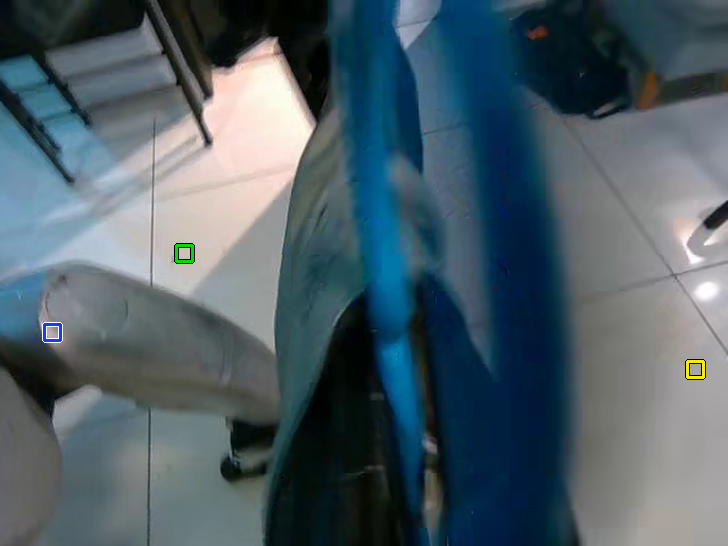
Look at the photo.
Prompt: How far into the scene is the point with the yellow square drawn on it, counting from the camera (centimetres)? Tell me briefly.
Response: 82.4 cm, roughly.

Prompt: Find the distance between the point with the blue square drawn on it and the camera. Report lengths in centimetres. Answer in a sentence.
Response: It's 32.8 cm away.

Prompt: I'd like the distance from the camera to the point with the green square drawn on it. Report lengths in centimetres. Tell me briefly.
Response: 109.5 cm.

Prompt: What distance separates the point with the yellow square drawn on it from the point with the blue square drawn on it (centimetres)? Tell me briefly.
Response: Best guess: 97.0 cm.

